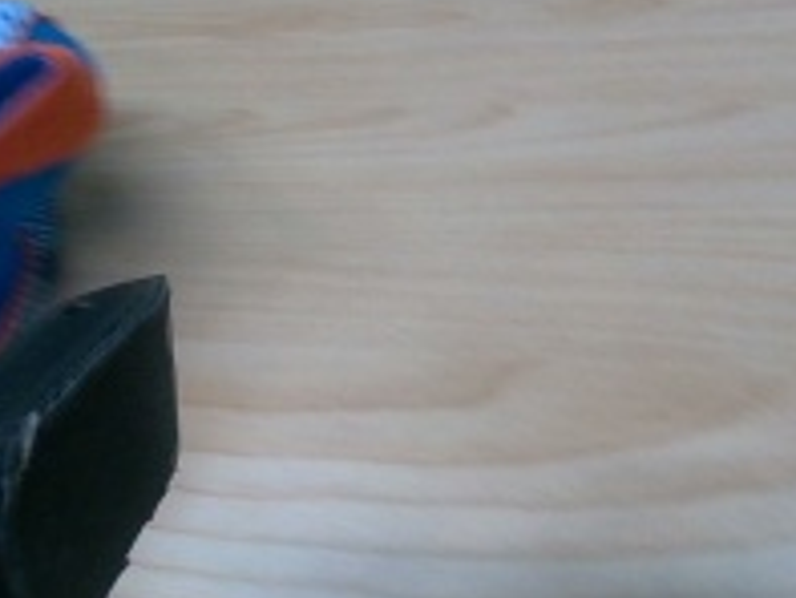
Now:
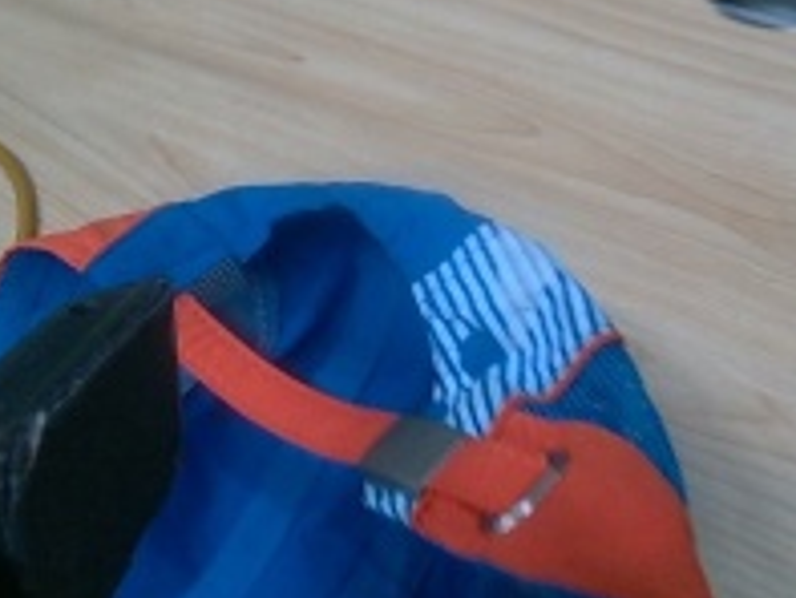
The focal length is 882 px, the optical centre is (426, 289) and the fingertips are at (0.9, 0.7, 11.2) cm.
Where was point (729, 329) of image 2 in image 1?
[210, 85]
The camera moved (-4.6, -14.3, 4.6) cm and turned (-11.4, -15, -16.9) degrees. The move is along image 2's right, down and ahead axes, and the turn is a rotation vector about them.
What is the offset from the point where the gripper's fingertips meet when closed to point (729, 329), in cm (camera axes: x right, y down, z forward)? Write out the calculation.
In image 1: (210, 85)
Lens distortion: small
Without the rotation = (210, 85) rotated by (11.4, 15, 16.9) degrees = (534, -127)
Parallax in y = -127 − 329 = -456 px
Pixels from centre = -127 − 289 = -416 px
Depth = (focal length × move down − pixels from centre × move ahead) ÷ parallax = (882 × (-14.3) − (-416) × 4.6) ÷ (-456) = (-12612.6 − (-1913.6)) ÷ (-456) = -10699 ÷ (-456) = 23.5 cm
Right of the camera = (x − centre x) × depth ÷ focal length = (729 − 426) × 23.5 ÷ 882 = 8.1 cm
Down from the camera = (y − centre y) × depth ÷ focal length = (329 − 289) × 23.5 ÷ 882 = 1.1 cm
From the fingertips = (right, down, depth) − fingertips = (8.1, 1.1, 23.5) − (0.9, 0.7, 11.2) = (7.2, 0.4, 12.3) cm
Between the fingers? no
